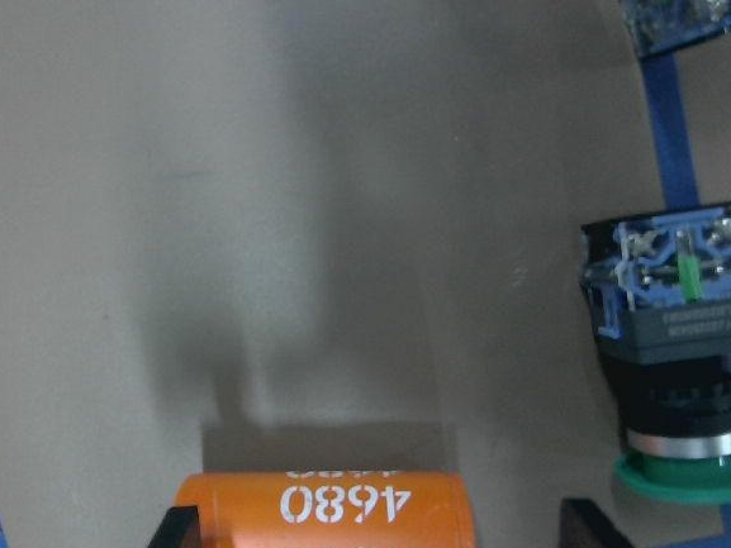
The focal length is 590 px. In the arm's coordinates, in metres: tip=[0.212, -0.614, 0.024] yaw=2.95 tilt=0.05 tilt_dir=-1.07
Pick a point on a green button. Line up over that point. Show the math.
Green button: at (673, 366)
Going straight down, the gripper lands at: (374, 516)
Offset right in the image ≈ 0.081 m
Offset up in the image ≈ 0.040 m
Image right, in the arm's axes = (cos(yaw), sin(yaw)) = (cos(2.95), sin(2.95)) = (-0.982, 0.190)
Image up, in the arm's axes = (-sin(yaw), cos(yaw)) = (-0.190, -0.982)
Move = offset right × image right + offset up × image up = 0.081 × (-0.982, 0.190) + 0.040 × (-0.190, -0.982) = (-0.087, -0.024) m
Target = tip + move = (0.212, -0.614) + (-0.087, -0.024) = (0.125, -0.638) m
Length of the move = √((-0.087)² + (-0.024)²) = 0.090 m
Lined up to begin with (within 0.02 m)? 0.090 ≥ 0.02, so no
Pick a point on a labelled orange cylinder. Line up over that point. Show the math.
Labelled orange cylinder: at (327, 539)
Going straight down, the gripper lands at: (374, 516)
Offset right in the image ≈ -0.012 m
Offset up in the image ≈ -0.001 m
Image right, in the arm's axes = (cos(yaw), sin(yaw)) = (cos(2.95), sin(2.95)) = (-0.982, 0.190)
Image up, in the arm's axes = (-sin(yaw), cos(yaw)) = (-0.190, -0.982)
Move = offset right × image right + offset up × image up = -0.012 × (-0.982, 0.190) + (-0.001) × (-0.190, -0.982) = (0.012, -0.001) m
Target = tip + move = (0.212, -0.614) + (0.012, -0.001) = (0.224, -0.615) m
Length of the move = √(0.012² + (-0.001)²) = 0.012 m
Lined up to begin with (within 0.02 m)? 0.012 < 0.02, so yes
